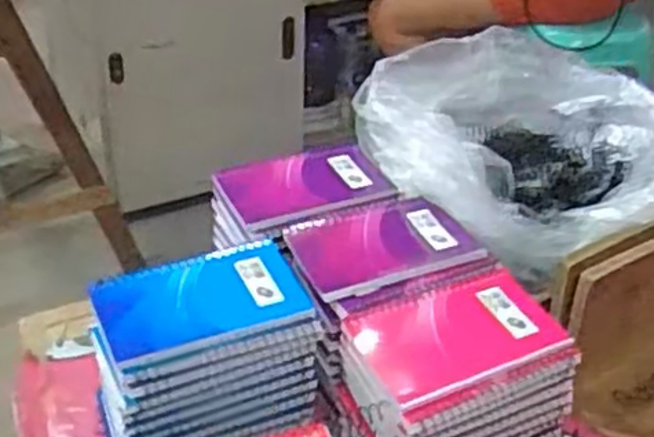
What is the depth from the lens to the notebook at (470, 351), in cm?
57.5
